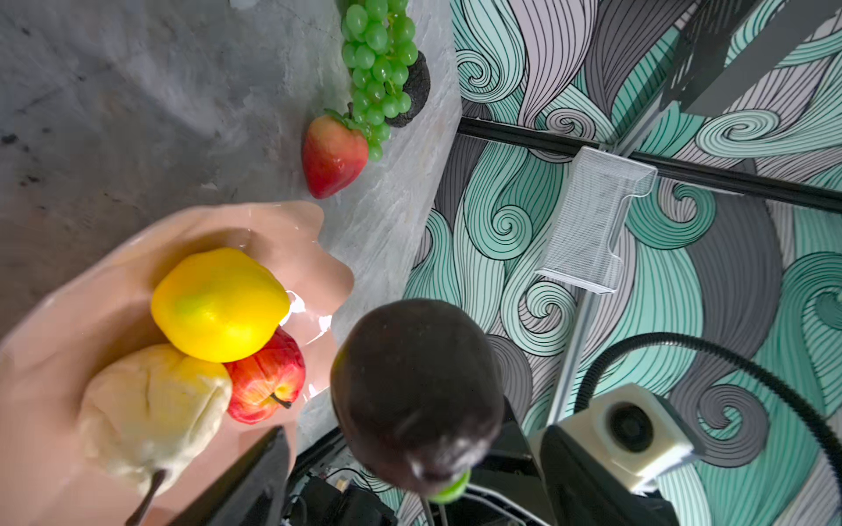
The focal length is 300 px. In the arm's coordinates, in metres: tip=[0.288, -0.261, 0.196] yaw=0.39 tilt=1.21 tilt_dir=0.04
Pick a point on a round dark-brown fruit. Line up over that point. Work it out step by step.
Round dark-brown fruit: at (416, 391)
Spot straight below the gripper: (103, 299)
Error right in the picture ≈ 0.005 m
Error up in the picture ≈ 0.023 m (measured in the arm's xy plane; from this camera angle, the point appears below the landing spot)
Picture right, in the arm's axes = (cos(yaw), sin(yaw)) = (cos(0.39), sin(0.39)) = (0.925, 0.380)
Picture up, in the arm's axes = (-sin(yaw), cos(yaw)) = (-0.380, 0.925)
Move = error right * picture right + error up * picture up = 0.005 * (0.925, 0.380) + 0.023 * (-0.380, 0.925) = (-0.004, 0.023) m
Goal = tip + move = (0.288, -0.261) + (-0.004, 0.023) = (0.284, -0.238) m
Length of the move = sqrt((-0.004)^2 + 0.023^2) = 0.023 m
Lined up before the move (within 0.02 m)? 0.023 >= 0.02, so no
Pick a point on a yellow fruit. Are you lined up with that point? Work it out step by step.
Yellow fruit: at (220, 302)
Spot straight below the gripper: (103, 299)
Error right in the picture ≈ 0.025 m
Error up in the picture ≈ -0.016 m
Picture right, in the arm's axes = (cos(yaw), sin(yaw)) = (cos(0.39), sin(0.39)) = (0.925, 0.380)
Picture up, in the arm's axes = (-sin(yaw), cos(yaw)) = (-0.380, 0.925)
Move = error right * picture right + error up * picture up = 0.025 * (0.925, 0.380) + (-0.016) * (-0.380, 0.925) = (0.029, -0.005) m
Goal = tip + move = (0.288, -0.261) + (0.029, -0.005) = (0.317, -0.266) m
Length of the move = sqrt(0.029^2 + (-0.005)^2) = 0.029 m
Lined up (within 0.02 m)? 0.029 >= 0.02, so no
